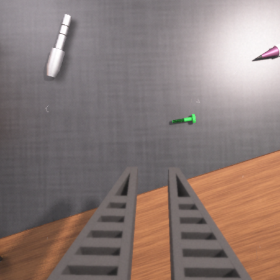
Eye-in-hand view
Does the bolt appear on the right-hand side relative to the gripper? Answer: yes
need to line the fingers up with the plug, which way, left or right? Answer: left
How much reach is still needed along the approach axis to get level with the plug? (Unit: centimetres) Roughly is fine. Spell it out. Answer: eleven centimetres
